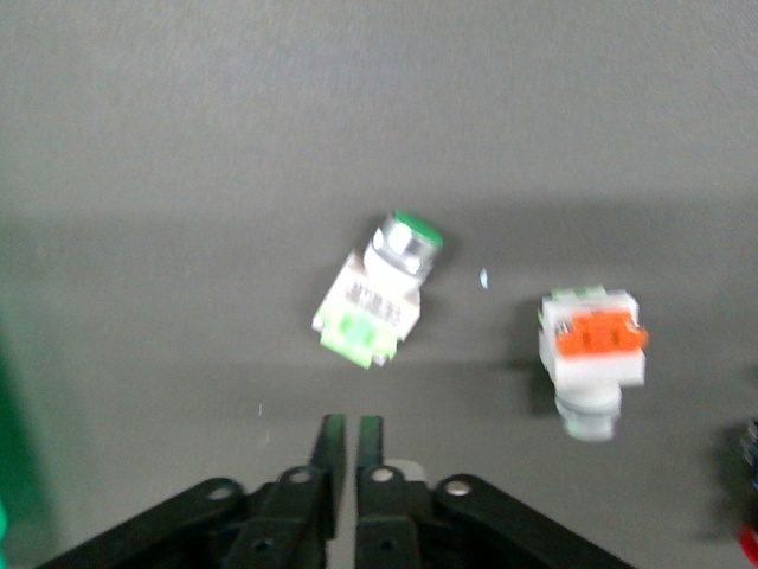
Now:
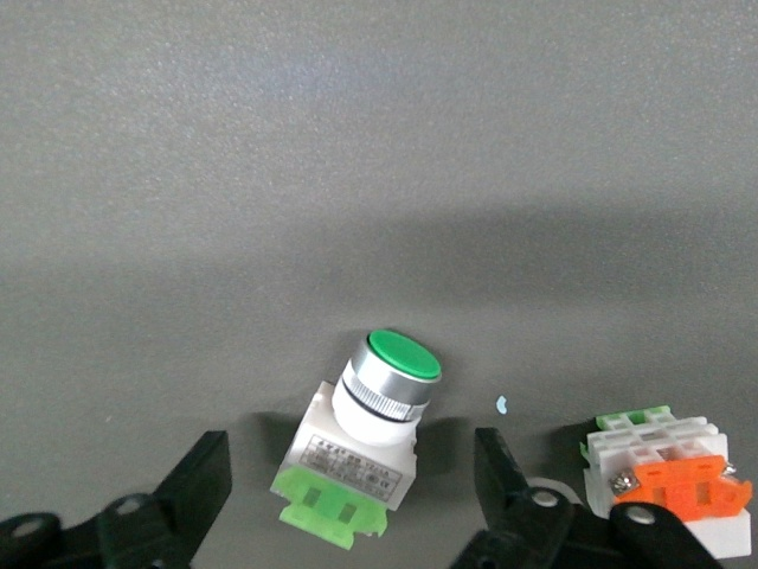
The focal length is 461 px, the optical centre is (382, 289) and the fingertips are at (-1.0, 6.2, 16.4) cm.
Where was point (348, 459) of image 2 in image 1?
[373, 299]
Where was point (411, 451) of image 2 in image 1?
[417, 299]
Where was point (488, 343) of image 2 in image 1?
[479, 231]
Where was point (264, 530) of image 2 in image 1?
[304, 360]
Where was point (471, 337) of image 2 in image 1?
[467, 225]
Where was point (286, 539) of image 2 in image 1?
[319, 368]
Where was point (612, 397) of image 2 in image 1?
[565, 278]
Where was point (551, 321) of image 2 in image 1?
[526, 218]
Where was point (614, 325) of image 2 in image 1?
[573, 227]
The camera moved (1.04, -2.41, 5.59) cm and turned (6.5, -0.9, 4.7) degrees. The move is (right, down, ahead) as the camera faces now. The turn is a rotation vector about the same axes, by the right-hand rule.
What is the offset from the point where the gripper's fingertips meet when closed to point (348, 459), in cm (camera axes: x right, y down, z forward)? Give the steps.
Same point in image 1: (373, 299)
Lens distortion: small
Corrected for the turn = (373, 299) rotated by (-6.5, 0.9, -4.7) degrees = (383, 352)
Disparity in y = 352 - 459 = -107 px
Pixels from centre = 352 - 289 = 63 px
Depth = (focal length · move down - pixels from centre · move ahead) / disparity = (461 · (-2.41) - 63 · 5.59) / (-107) = (-1111.01 - 352.17) / (-107) = -1463.18 / (-107) = 13.7 cm
Right of the camera = (x - centre x) · depth / focal length = (348 - 382) · 13.7 / 461 = -1.0 cm
Down from the camera = (y - centre y) · depth / focal length = (459 - 289) · 13.7 / 461 = 5.1 cm
Offset = (right, down, depth) - fingertips = (-1.0, 5.1, 13.7) - (-1.0, 6.2, 16.4) = (0.0, -1.1, -2.7) cm
Between the fingers? maybe
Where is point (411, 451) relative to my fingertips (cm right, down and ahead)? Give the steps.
Same point in image 1: (417, 299)
Lens distortion: small
Corrected for the turn = (417, 299) rotated by (-6.5, 0.9, -4.7) degrees = (427, 348)
Disparity in y = 348 - 451 = -103 px
Pixels from centre = 348 - 289 = 59 px
Depth = (focal length · move down - pixels from centre · move ahead) / disparity = (461 · (-2.41) - 59 · 5.59) / (-103) = (-1111.01 - 329.81) / (-103) = -1440.82 / (-103) = 14.0 cm
Right of the camera = (x - centre x) · depth / focal length = (411 - 382) · 14.0 / 461 = 0.9 cm
Down from the camera = (y - centre y) · depth / focal length = (451 - 289) · 14.0 / 461 = 4.9 cm
Offset = (right, down, depth) - fingertips = (0.9, 4.9, 14.0) - (-1.0, 6.2, 16.4) = (1.9, -1.3, -2.4) cm
Between the fingers? maybe
